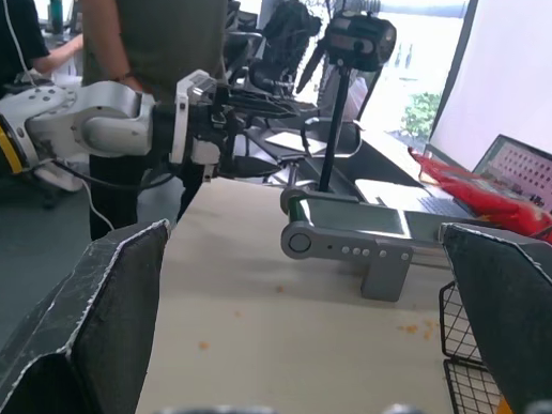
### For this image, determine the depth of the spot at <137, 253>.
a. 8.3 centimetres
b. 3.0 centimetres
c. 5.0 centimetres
a

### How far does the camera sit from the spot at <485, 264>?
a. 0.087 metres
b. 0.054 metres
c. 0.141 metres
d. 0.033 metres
a

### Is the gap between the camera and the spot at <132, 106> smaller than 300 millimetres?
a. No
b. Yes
a

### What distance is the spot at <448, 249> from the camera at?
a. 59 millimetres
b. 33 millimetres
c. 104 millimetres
c

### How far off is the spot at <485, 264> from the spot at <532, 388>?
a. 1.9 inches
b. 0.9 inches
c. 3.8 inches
b

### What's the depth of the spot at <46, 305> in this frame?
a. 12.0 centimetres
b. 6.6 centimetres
b

